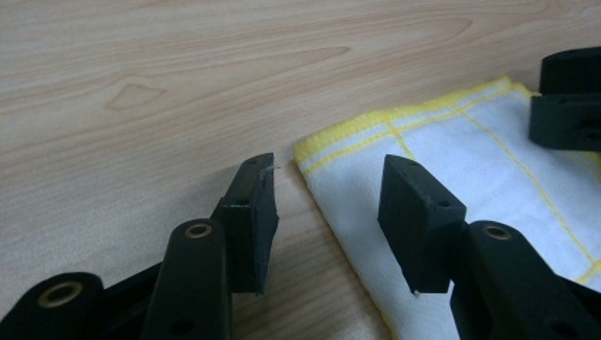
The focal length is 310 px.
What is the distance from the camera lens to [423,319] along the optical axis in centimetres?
8.6

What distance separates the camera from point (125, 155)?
10.7 cm

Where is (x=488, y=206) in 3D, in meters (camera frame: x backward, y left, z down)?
(-0.110, -0.067, 0.013)

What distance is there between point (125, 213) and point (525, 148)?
0.551 ft

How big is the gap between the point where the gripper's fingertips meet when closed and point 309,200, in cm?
0.7

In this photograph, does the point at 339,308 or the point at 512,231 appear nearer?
the point at 512,231

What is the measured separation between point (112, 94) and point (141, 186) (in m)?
0.041

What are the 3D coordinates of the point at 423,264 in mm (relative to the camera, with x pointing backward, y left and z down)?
(-72, -29, 22)

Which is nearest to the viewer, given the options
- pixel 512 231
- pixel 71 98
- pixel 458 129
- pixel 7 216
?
pixel 512 231

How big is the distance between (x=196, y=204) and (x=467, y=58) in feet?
0.554

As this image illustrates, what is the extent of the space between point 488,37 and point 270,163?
18.1 centimetres

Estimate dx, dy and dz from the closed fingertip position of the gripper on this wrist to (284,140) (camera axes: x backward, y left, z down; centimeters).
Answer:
(-1.1, 1.6, -1.9)

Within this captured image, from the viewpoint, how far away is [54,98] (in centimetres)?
11.1

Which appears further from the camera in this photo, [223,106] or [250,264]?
[223,106]

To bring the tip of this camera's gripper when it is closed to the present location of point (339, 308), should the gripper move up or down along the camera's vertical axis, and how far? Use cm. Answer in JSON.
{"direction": "down", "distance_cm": 3.7}

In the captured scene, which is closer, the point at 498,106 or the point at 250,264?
the point at 250,264

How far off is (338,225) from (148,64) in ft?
0.330

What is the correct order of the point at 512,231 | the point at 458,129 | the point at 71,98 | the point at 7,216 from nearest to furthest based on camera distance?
the point at 512,231 → the point at 7,216 → the point at 71,98 → the point at 458,129

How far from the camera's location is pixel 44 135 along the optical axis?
104 mm

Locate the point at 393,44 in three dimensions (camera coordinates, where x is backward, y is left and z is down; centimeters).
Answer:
(-16.8, -5.1, -6.9)

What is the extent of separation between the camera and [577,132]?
127mm

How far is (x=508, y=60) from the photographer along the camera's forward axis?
0.186 metres

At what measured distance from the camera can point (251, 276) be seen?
7.4cm

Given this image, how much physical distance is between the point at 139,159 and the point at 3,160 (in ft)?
0.129

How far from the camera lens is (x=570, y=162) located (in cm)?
14.5

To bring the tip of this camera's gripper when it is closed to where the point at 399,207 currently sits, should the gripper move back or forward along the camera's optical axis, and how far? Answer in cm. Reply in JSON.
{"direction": "back", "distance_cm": 3.1}

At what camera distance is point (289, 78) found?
0.459 ft
